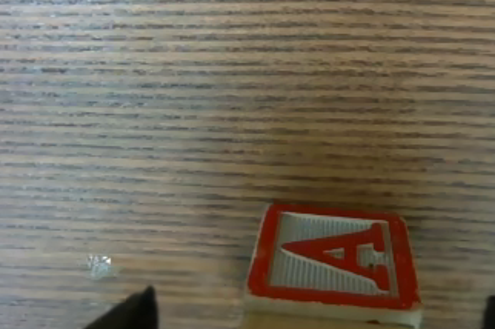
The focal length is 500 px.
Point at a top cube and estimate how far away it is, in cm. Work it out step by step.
Position in the image: (331, 262)
Endpoints: (253, 255), (414, 271)
Span in the image = sqrt((414 - 253)^2 + (271 - 255)^2) = 162 px
Physical span ≈ 2.9 cm
Distance from the camera = focal length * physical span / span in the image = 500 * 2.9 / 162 = 9.0 cm
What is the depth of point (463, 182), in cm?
10.5
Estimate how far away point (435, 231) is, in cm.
11.1
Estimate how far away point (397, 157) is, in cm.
10.4
